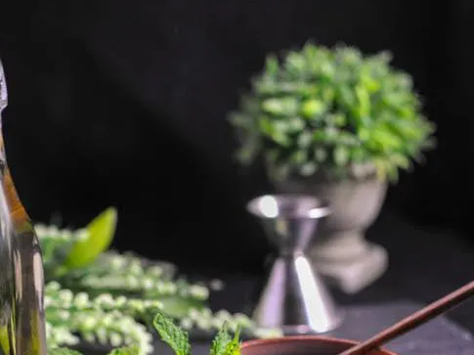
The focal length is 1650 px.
From end to end, how long is the stone urn planter in centimeters? Leave out the unit.
=> 8.0
Need to know how long the stainless steel jigger @ (x=292, y=267) is before moving on. (in centimeters) Leave out the unit.
=> 8.3
Distance, the stainless steel jigger @ (x=292, y=267) to the stone urn planter @ (x=344, y=228) in centimeters? Leave out the unit.
=> 17.8
